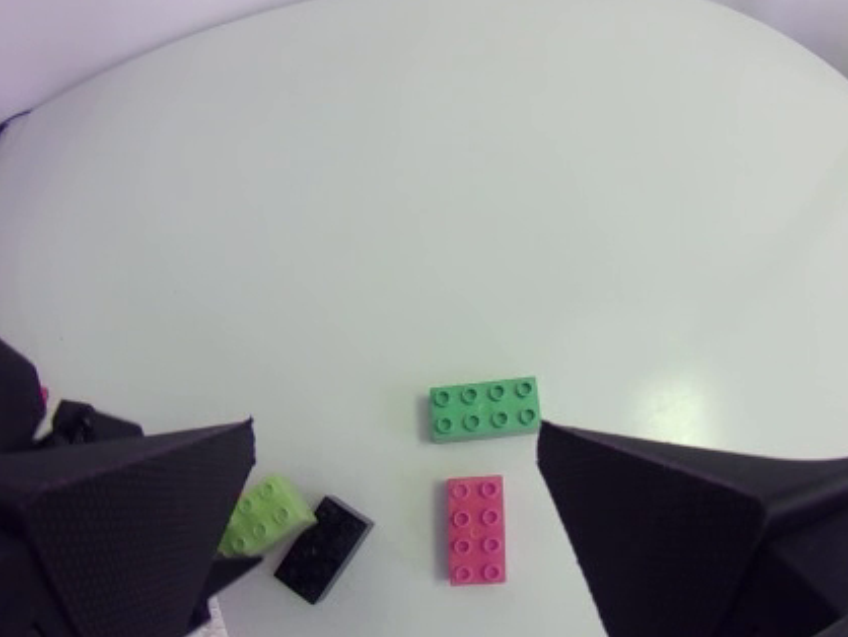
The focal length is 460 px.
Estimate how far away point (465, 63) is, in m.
0.41
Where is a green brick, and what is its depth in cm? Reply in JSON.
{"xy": [489, 408], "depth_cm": 25.9}
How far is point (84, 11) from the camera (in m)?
0.47
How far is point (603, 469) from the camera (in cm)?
8.2
